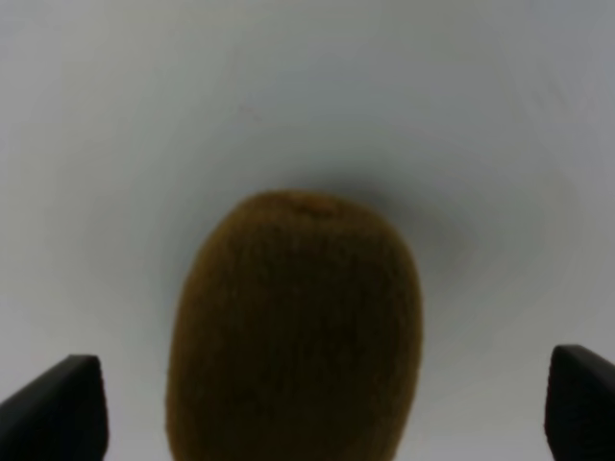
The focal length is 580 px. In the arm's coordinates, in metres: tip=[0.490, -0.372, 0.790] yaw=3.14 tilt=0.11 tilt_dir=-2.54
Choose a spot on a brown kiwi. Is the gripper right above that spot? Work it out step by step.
Brown kiwi: pixel (299, 326)
Going straight down, the gripper lands at: (322, 378)
Error right in the image ≈ -0.004 m
Error up in the image ≈ 0.012 m
Image right, in the arm's axes = (cos(yaw), sin(yaw)) = (cos(3.14), sin(3.14)) = (-1.000, 0.002)
Image up, in the arm's axes = (-sin(yaw), cos(yaw)) = (-0.002, -1.000)
Move = error right × image right + error up × image up = -0.004 × (-1.000, 0.002) + 0.012 × (-0.002, -1.000) = (0.004, -0.012) m
Goal = tip + move = (0.490, -0.372) + (0.004, -0.012) = (0.494, -0.384) m
Length of the move = √(0.004² + (-0.012)²) = 0.013 m
Lined up (within 0.02 m)? 0.013 < 0.02, so yes
